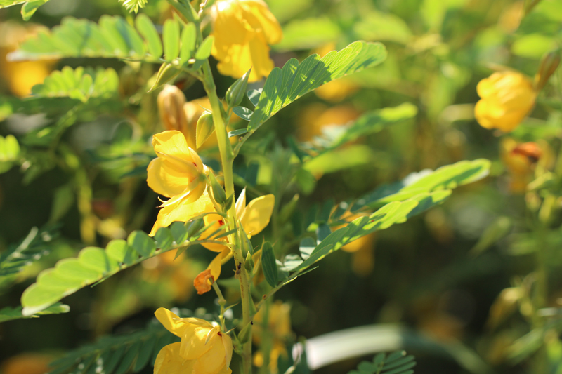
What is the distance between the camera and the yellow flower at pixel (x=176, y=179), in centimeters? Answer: 17.7 centimeters.
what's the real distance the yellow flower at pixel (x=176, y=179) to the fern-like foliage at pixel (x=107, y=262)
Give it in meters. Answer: 0.032 meters.
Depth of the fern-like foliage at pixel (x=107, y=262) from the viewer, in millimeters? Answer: 162 millimeters.
